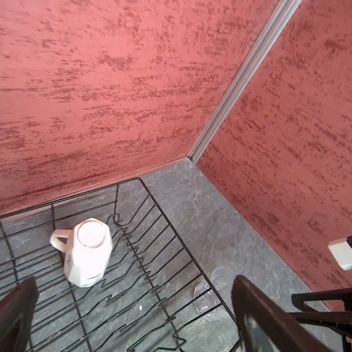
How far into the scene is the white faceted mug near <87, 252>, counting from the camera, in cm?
28.2 cm
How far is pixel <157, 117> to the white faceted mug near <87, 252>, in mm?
359 mm
